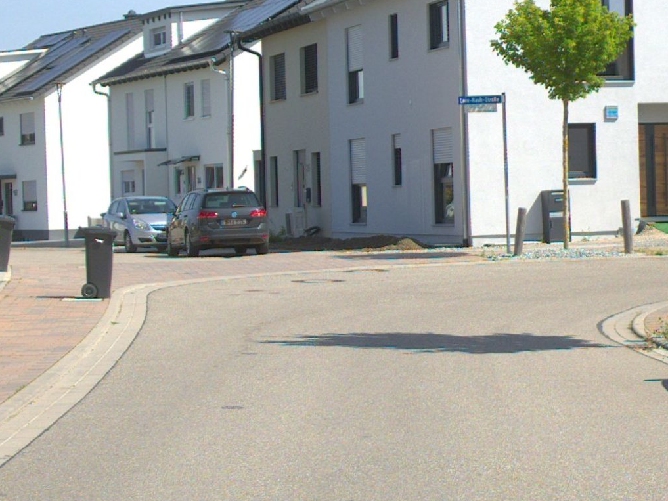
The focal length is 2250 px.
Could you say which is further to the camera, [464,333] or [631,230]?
[631,230]

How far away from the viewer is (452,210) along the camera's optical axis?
50379mm

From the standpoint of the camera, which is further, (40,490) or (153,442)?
(153,442)

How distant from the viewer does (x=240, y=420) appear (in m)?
14.9

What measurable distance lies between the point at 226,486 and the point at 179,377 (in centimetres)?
654

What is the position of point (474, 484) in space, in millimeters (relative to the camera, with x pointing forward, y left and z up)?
(11736, -733, -1215)

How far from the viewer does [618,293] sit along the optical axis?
30532 mm

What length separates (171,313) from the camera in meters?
26.6

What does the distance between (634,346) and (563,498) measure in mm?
10715

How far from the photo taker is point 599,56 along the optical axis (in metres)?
39.7

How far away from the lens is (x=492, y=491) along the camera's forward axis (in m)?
11.4

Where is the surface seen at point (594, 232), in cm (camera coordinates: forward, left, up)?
(4818, -560, 40)

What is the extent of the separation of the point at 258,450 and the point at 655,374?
20.3ft

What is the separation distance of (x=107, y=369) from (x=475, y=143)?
30.2 m

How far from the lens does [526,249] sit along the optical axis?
40622mm

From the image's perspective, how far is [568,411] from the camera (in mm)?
15499

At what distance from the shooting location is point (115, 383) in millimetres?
17445

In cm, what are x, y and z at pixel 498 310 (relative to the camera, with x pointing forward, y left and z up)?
(2719, -199, -72)

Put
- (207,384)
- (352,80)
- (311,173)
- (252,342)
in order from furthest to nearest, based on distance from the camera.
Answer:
(311,173)
(352,80)
(252,342)
(207,384)

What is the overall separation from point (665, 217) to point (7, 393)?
3452 cm

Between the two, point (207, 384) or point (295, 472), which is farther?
point (207, 384)

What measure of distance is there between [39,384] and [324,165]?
4447 cm

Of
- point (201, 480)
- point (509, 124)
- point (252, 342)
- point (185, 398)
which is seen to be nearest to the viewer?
point (201, 480)
